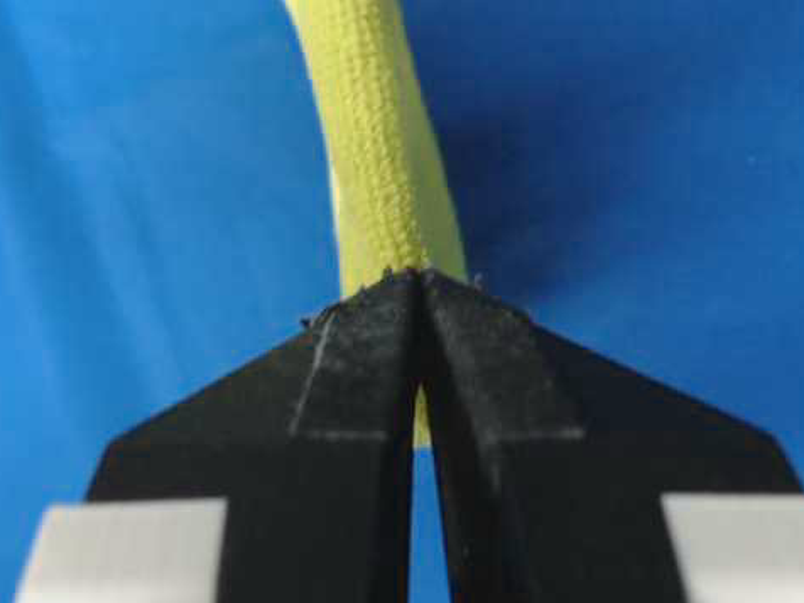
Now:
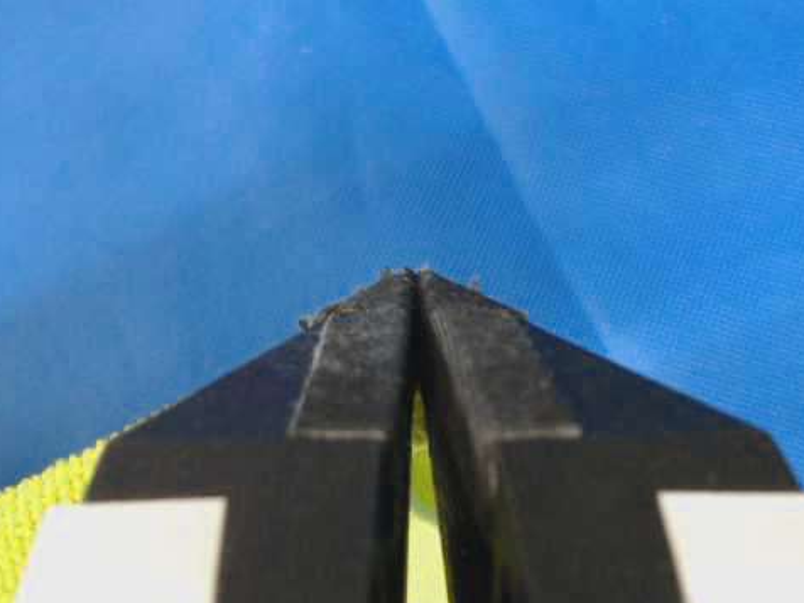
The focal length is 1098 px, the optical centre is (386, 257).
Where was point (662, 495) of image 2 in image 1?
on the gripper
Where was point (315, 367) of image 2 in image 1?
on the gripper
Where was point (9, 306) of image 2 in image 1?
out of view
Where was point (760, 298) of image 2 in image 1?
out of view
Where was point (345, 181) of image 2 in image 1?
out of view
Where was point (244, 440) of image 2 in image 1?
on the gripper
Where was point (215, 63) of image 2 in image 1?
out of view
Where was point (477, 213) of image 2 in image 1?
out of view
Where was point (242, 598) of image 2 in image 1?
on the gripper
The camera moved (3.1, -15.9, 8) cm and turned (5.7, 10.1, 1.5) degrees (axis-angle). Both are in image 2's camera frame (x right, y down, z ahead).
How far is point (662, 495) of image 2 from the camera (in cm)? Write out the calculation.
In image 1: it moves with the camera, so can't triangulate
Estimated depth ≈ 7.8 cm
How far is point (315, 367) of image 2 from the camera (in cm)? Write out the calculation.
In image 1: it moves with the camera, so can't triangulate
Estimated depth ≈ 10.7 cm
